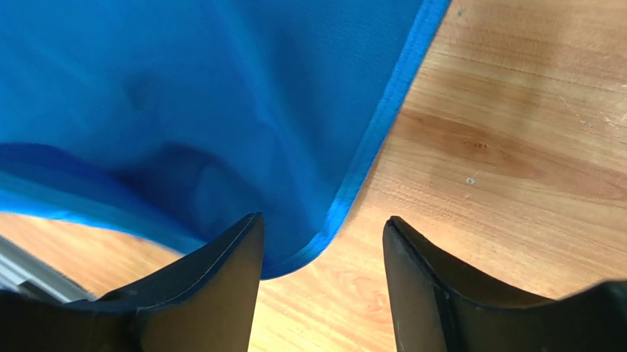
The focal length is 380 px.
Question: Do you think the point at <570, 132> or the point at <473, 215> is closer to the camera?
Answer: the point at <570, 132>

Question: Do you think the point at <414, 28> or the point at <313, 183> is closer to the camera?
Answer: the point at <414, 28>

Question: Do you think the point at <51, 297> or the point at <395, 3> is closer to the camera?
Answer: the point at <395, 3>

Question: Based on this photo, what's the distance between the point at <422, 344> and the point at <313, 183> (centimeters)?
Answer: 11.5 centimeters

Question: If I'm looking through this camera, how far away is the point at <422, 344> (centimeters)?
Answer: 8.5 centimeters

